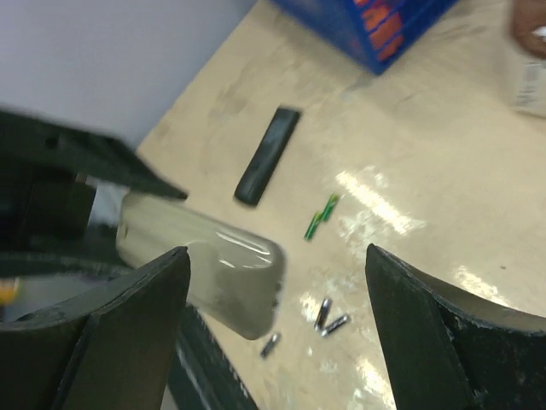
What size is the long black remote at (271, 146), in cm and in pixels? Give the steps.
Physical size: about 17.5 cm
Edge pixels: (243, 202), (290, 109)
Size in pixels = sqrt((290 - 243)^2 + (202 - 109)^2) = 104 px
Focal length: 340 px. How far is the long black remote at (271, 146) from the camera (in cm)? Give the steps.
Depth = focal length * physical size / size in pixels = 340 * 17.5 / 104 = 57.2 cm
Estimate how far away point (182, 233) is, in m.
0.18
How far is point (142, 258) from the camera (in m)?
0.20
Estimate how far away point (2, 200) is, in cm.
19.6
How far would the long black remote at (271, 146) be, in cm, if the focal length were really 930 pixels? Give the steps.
Depth = focal length * physical size / size in pixels = 930 * 17.5 / 104 = 156.5 cm
